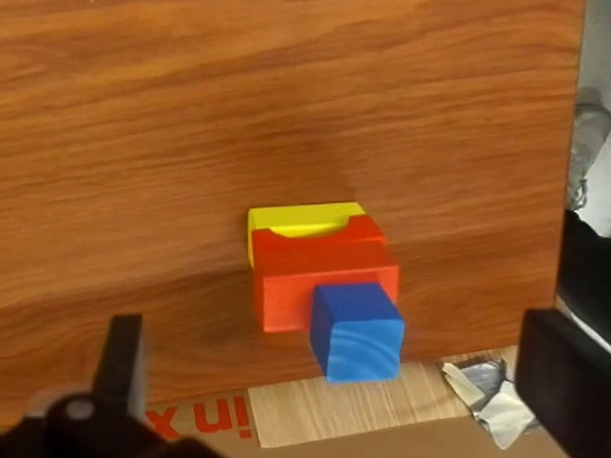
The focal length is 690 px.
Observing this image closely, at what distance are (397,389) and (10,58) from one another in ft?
1.00

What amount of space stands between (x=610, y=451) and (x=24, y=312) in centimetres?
33.7

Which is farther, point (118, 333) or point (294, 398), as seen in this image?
point (294, 398)

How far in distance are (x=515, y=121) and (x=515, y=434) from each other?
0.635 feet

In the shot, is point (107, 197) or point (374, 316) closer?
point (374, 316)

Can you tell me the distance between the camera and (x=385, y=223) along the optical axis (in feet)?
1.35

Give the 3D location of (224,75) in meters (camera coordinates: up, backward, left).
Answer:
(0.079, -0.358, 0.042)

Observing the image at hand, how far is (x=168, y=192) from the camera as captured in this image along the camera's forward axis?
0.38 meters

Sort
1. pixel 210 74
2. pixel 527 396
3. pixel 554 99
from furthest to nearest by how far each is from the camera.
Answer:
pixel 554 99 → pixel 210 74 → pixel 527 396

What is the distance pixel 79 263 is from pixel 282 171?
0.415 ft

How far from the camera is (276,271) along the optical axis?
319 millimetres

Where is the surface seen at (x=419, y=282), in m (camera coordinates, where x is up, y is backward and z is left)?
(-0.033, -0.433, -0.068)

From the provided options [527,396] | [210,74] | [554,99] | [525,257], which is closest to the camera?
[527,396]

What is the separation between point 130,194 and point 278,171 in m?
0.08

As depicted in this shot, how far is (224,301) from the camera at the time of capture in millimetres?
412

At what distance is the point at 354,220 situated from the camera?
36.8cm

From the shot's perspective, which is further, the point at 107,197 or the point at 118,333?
the point at 107,197

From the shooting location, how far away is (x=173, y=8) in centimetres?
34.0

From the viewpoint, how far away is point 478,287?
443 millimetres

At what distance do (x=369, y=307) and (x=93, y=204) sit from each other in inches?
6.53

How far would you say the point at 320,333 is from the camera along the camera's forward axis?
30.9 cm

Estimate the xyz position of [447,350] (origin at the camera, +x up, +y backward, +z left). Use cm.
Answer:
(-7.9, -45.9, -9.0)

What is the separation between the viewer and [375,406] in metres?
0.45
